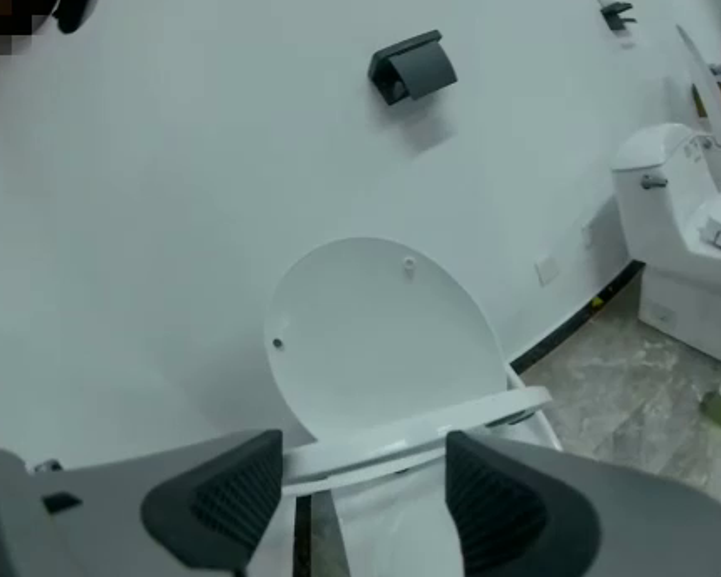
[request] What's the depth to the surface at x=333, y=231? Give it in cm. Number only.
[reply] 62.7
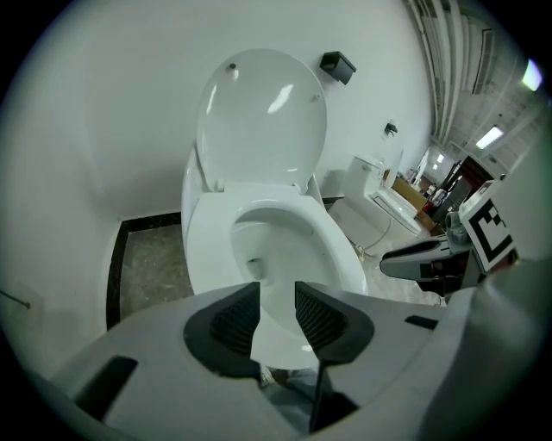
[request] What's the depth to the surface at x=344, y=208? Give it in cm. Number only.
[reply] 106.6
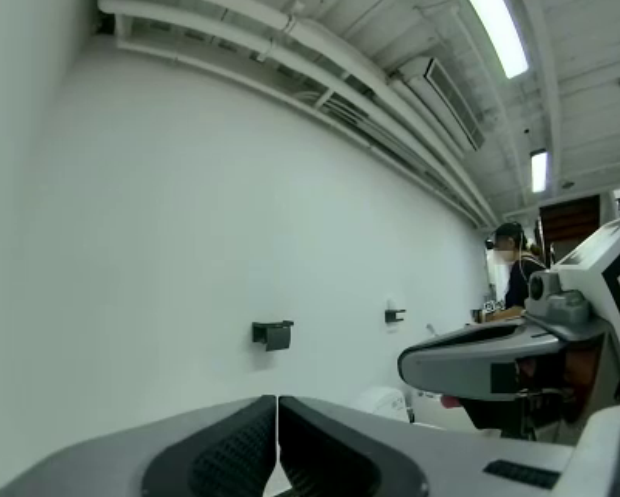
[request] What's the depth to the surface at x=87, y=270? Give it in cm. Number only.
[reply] 61.7
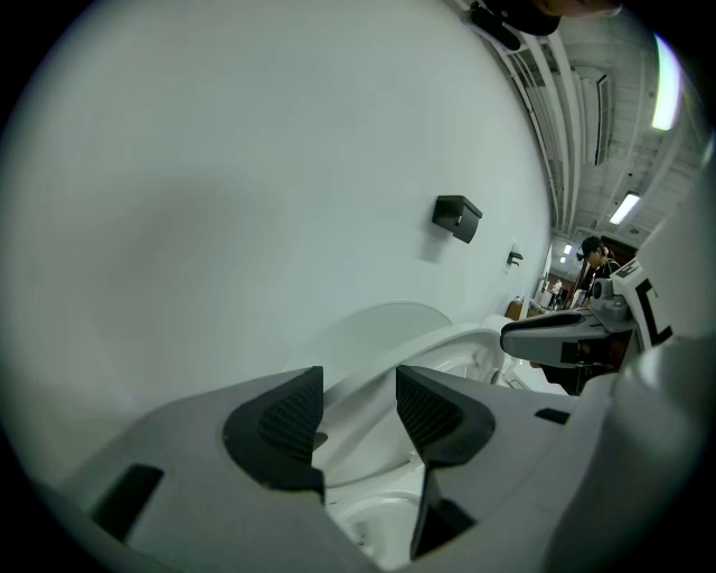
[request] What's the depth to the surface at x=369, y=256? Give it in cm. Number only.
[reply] 47.4
